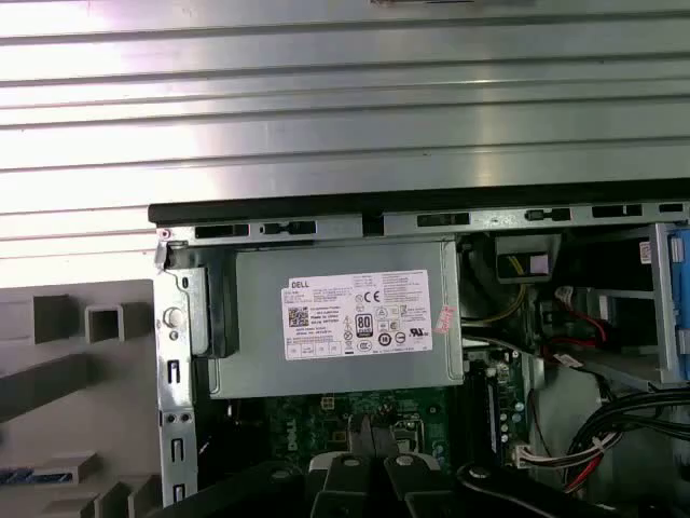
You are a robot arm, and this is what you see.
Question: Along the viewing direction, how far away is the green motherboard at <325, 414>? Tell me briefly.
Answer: About 0.362 metres.

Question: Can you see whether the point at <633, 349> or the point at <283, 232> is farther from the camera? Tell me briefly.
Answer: the point at <633, 349>

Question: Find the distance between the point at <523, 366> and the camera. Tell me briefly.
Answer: 0.376 metres or so.

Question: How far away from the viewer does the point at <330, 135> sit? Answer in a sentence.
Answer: The point at <330, 135> sits about 0.385 metres away.

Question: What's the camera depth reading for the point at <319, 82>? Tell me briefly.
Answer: Maybe 0.386 metres.

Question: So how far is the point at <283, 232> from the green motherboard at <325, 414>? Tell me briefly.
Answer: Roughly 0.206 metres.

